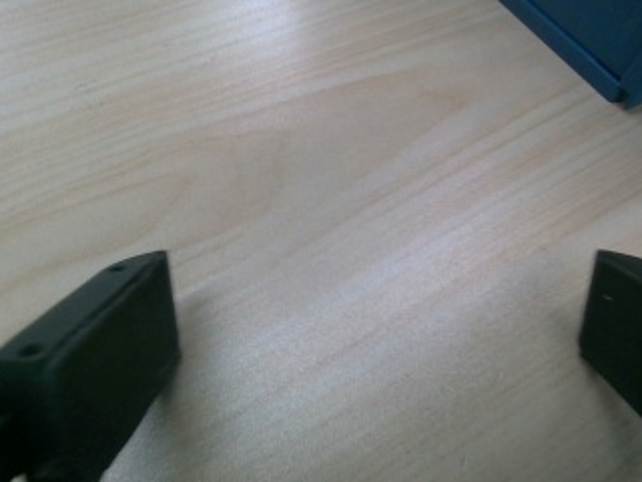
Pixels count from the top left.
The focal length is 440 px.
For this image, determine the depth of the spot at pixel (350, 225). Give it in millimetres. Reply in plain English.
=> The range from the camera to the spot at pixel (350, 225) is 111 millimeters.
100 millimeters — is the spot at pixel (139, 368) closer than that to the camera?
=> yes
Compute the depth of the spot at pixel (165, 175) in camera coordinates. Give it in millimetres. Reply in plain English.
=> The spot at pixel (165, 175) lies at roughly 120 millimeters from the camera.
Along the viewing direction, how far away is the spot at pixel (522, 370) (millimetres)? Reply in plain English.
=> From where the picture was taken, the spot at pixel (522, 370) is about 94 millimeters away.
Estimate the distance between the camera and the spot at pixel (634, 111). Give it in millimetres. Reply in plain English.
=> The range from the camera to the spot at pixel (634, 111) is 126 millimeters.
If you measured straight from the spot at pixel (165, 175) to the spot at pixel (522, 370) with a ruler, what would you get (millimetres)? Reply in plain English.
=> The distance of the spot at pixel (165, 175) from the spot at pixel (522, 370) is about 102 millimeters.
